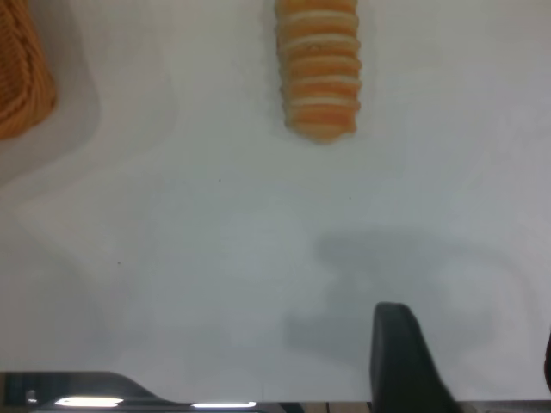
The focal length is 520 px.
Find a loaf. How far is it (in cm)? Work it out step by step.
Position in the image: (318, 70)
Edge pixels: (280, 72), (359, 69)
Apparent span = sqrt((359 - 280)**2 + (72 - 69)**2) = 79 px
Actual span ~ 6.1 cm
Distance = focal length * actual span / apparent span = 520 * 6.1 / 79 = 40.2 cm
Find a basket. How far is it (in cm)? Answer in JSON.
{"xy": [21, 77], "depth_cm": 40.6}
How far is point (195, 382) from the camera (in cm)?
41.6
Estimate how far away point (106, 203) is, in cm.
42.8
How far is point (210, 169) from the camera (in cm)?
42.9
